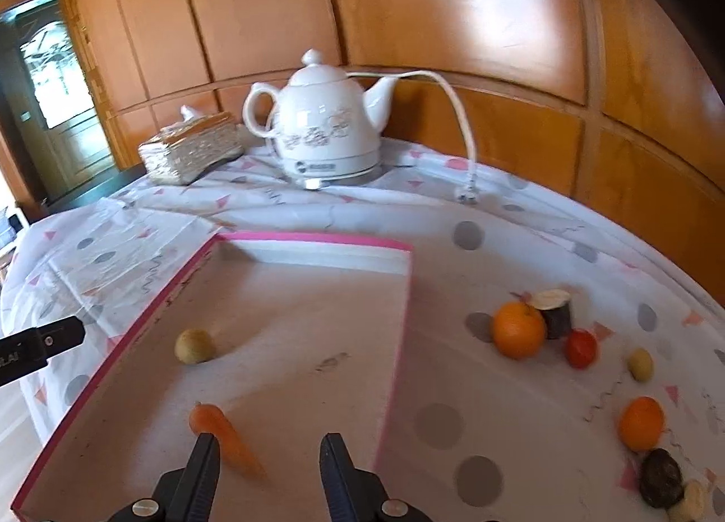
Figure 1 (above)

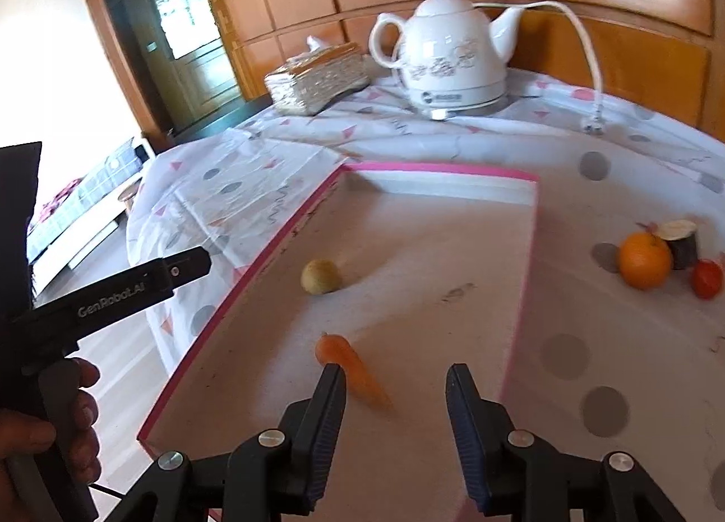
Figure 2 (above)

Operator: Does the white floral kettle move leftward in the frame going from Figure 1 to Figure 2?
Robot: No.
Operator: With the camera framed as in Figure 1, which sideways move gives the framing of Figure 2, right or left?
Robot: Left.
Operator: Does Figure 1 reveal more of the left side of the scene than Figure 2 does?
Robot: No.
